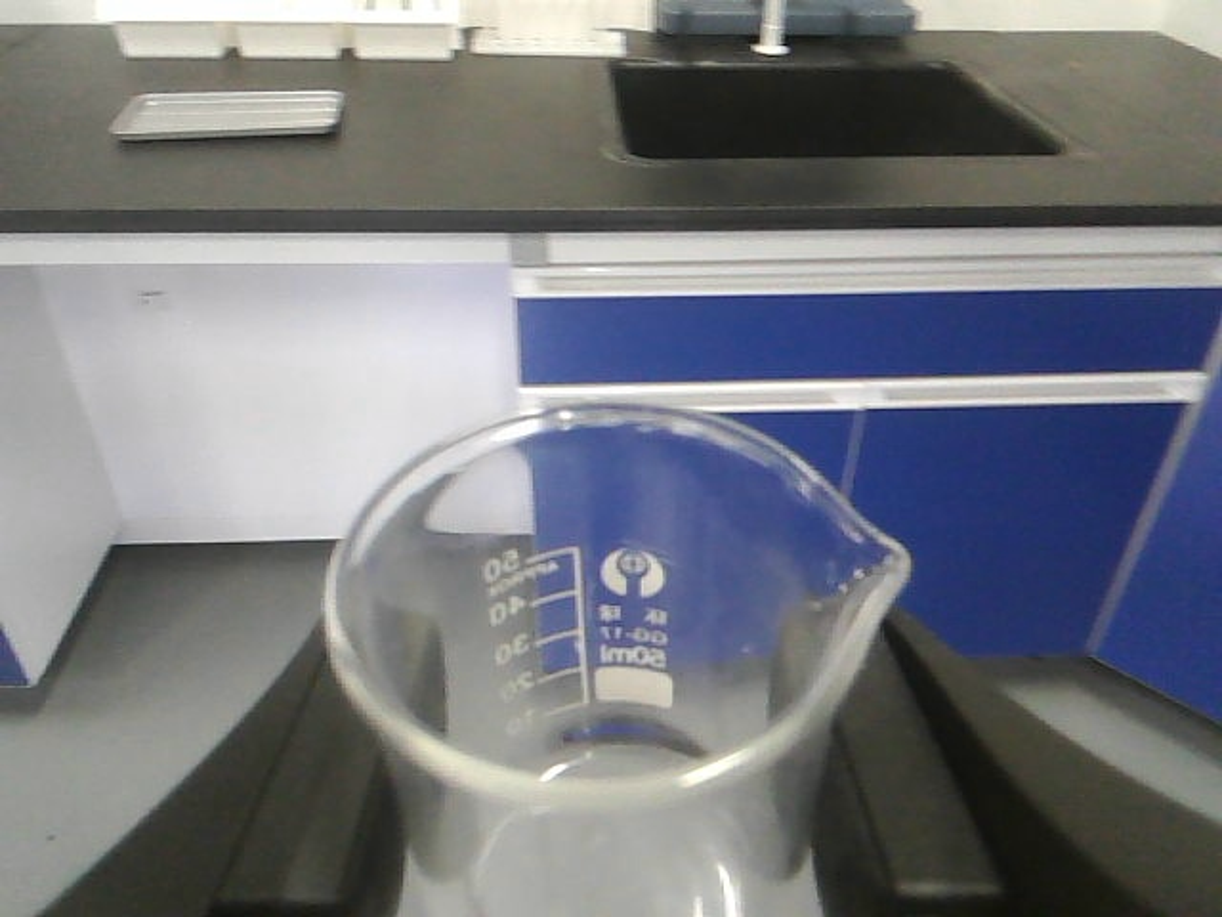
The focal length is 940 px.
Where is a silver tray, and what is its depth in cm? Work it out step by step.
Location: (159, 115)
Edges: (117, 118), (340, 110)
Size in the image = √((340 - 117)² + (118 - 110)²) = 223 px
Real size ≈ 24.6 cm
Depth = focal length · real size / size in the image = 940 · 24.6 / 223 = 103.7 cm
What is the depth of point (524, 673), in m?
0.13
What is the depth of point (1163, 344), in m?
1.06
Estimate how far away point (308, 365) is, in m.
1.39
